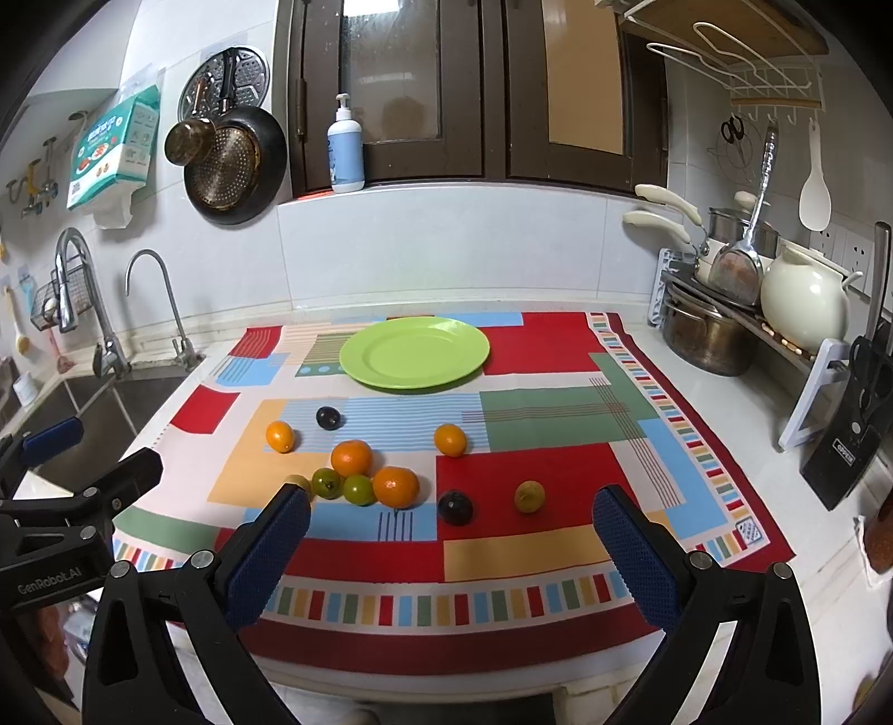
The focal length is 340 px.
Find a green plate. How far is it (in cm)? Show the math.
Position in the image: (404, 353)
Endpoints: (340, 353), (488, 353)
Span in pixels = 488 - 340 = 148 px
Real span ≈ 21.6 cm
Depth = focal length × real span / span in pixels = 340 × 21.6 / 148 = 49.6 cm
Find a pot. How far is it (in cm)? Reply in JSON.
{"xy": [699, 333], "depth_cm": 45.8}
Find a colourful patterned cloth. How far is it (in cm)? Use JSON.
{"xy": [383, 590], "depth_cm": 21.8}
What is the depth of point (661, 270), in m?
0.543
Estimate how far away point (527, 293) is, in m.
0.605
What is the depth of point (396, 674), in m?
0.162
